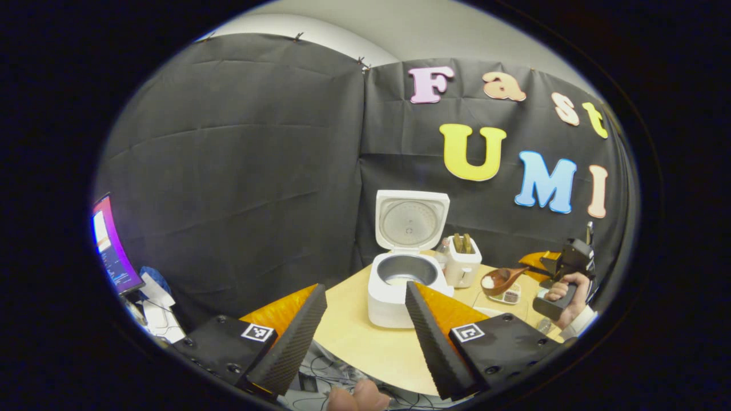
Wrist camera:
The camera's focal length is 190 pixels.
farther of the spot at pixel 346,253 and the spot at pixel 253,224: the spot at pixel 346,253
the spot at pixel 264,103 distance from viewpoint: 24 in
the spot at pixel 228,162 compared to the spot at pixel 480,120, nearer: the spot at pixel 228,162
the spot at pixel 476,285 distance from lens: 25 in
